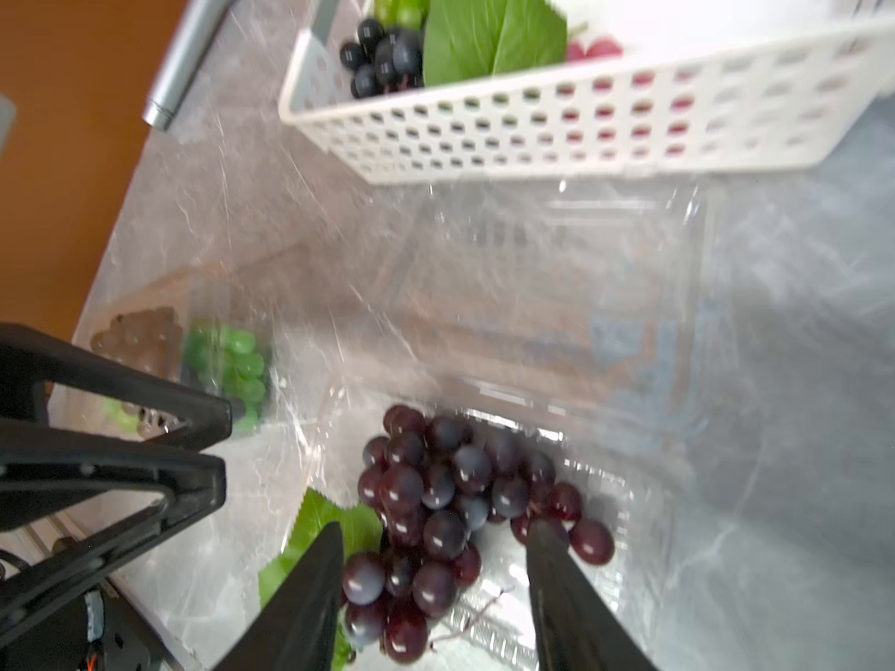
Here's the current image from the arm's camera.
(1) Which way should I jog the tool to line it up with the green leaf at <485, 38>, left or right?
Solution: For the green leaf at <485, 38>, it's right.
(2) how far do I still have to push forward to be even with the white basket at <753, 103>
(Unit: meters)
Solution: Approximately 0.101 m.
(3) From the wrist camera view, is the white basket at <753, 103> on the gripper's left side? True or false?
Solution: false
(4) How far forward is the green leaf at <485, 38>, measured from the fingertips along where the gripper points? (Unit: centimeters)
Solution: Around 15.9 cm to go.
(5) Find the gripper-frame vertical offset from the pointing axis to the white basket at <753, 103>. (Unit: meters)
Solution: It's 0.095 m up.
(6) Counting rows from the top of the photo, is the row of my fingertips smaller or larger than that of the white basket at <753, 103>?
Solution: The row number is larger for the fingertips.
